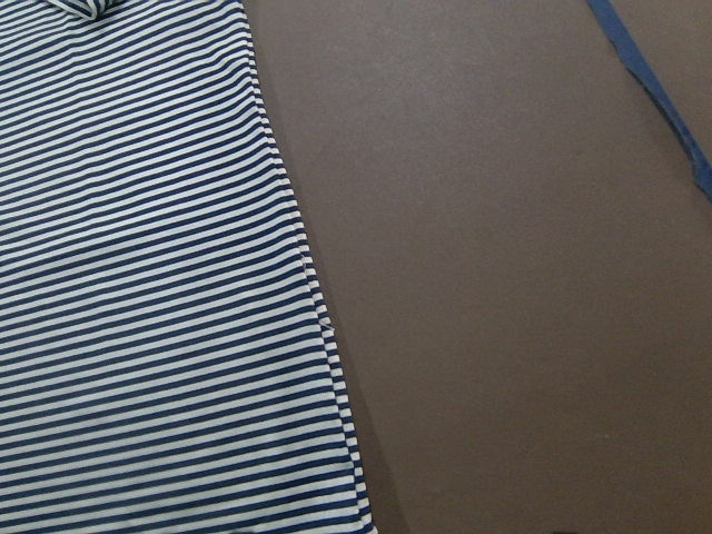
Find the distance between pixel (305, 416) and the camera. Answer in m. 0.239 metres.
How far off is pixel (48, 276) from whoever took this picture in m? 0.281 metres.
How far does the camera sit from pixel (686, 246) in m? 0.227 metres.
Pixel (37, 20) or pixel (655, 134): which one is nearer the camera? Pixel (655, 134).
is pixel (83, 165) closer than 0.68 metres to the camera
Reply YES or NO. YES.
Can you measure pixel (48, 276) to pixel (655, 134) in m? 0.319 metres.
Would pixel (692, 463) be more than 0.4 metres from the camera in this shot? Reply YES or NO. NO.
